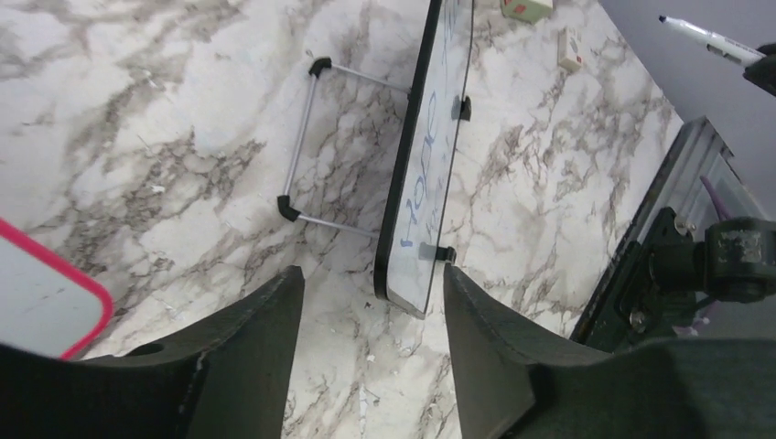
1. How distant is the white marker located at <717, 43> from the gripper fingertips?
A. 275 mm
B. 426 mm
A
